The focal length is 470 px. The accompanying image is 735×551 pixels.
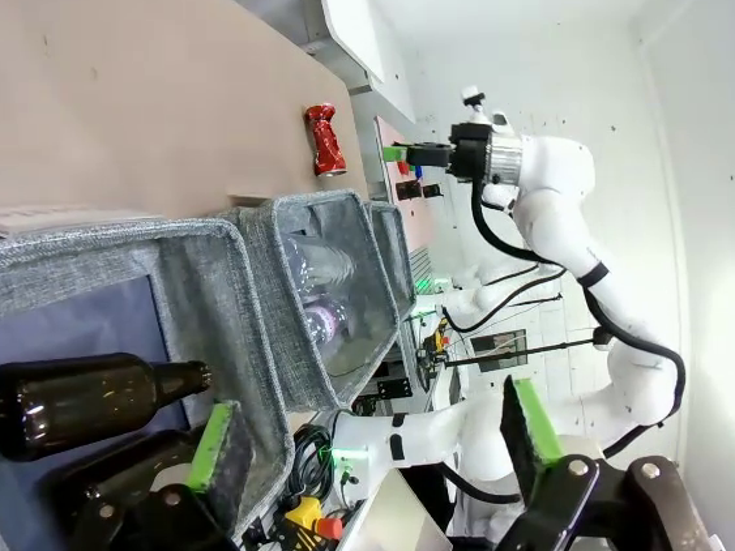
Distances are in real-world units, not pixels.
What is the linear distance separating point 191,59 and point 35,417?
0.41 metres

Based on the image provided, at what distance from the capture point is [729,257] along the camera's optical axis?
2600 mm

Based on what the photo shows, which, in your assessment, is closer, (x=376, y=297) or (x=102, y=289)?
(x=102, y=289)

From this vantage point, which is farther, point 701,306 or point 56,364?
point 701,306

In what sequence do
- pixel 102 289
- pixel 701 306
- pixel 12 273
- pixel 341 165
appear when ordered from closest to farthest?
pixel 12 273 → pixel 102 289 → pixel 341 165 → pixel 701 306

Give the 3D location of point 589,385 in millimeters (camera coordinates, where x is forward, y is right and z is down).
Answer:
(3534, 1826, 900)

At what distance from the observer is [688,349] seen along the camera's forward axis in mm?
3280

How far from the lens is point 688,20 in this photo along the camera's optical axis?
2292 mm

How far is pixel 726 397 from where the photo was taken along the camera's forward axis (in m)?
2.78

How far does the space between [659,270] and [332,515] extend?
11.167ft

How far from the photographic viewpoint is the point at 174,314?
38.0 cm

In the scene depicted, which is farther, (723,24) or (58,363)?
(723,24)

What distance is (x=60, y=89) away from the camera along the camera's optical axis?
286 millimetres

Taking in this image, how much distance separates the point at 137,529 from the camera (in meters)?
0.09

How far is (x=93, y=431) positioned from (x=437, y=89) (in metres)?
3.70

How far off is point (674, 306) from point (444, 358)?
2.26 meters

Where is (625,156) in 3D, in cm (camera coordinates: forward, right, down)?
(321.8, 200.5, -92.2)

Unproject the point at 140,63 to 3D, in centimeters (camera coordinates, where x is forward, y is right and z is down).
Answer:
(38.1, -21.3, -20.1)

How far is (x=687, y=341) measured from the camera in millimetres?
3281

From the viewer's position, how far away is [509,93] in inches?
133.21

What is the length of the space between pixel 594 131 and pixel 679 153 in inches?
27.45

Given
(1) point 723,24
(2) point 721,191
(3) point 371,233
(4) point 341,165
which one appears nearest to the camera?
(3) point 371,233

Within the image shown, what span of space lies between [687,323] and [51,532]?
13.627 ft
